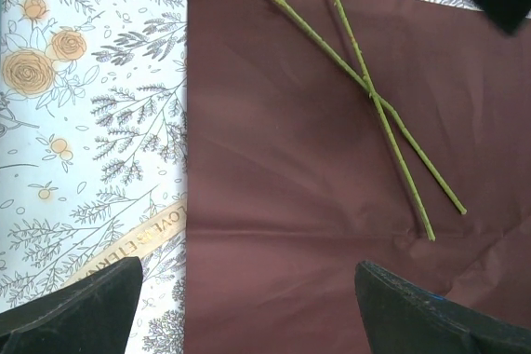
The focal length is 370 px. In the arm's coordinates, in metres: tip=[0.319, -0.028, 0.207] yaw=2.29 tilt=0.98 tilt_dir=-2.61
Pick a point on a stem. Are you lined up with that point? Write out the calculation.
Stem: pixel (326, 47)
Where the gripper would land if it went straight down: (194, 258)
Gap right in the picture ≈ 0.130 m
Gap up in the picture ≈ 0.213 m
Picture right, in the arm's axes = (cos(yaw), sin(yaw)) = (cos(2.29), sin(2.29)) = (-0.659, 0.752)
Picture up, in the arm's axes = (-sin(yaw), cos(yaw)) = (-0.752, -0.659)
Move = gap right × picture right + gap up × picture up = 0.130 × (-0.659, 0.752) + 0.213 × (-0.752, -0.659) = (-0.246, -0.043) m
Target = tip + move = (0.319, -0.028) + (-0.246, -0.043) = (0.073, -0.071) m
Distance to move = √((-0.246)² + (-0.043)²) = 0.250 m
Lined up (within 0.02 m)? 0.250 ≥ 0.02, so no
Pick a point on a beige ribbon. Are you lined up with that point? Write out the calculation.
Beige ribbon: pixel (167, 224)
Where the gripper would land if it went straight down: (194, 258)
Gap right in the picture ≈ -0.024 m
Gap up in the picture ≈ 0.030 m
Picture right, in the arm's axes = (cos(yaw), sin(yaw)) = (cos(2.29), sin(2.29)) = (-0.659, 0.752)
Picture up, in the arm's axes = (-sin(yaw), cos(yaw)) = (-0.752, -0.659)
Move = gap right × picture right + gap up × picture up = -0.024 × (-0.659, 0.752) + 0.030 × (-0.752, -0.659) = (-0.007, -0.038) m
Target = tip + move = (0.319, -0.028) + (-0.007, -0.038) = (0.312, -0.066) m
Distance to move = √((-0.007)² + (-0.038)²) = 0.039 m
Lined up (within 0.02 m)? 0.039 ≥ 0.02, so no
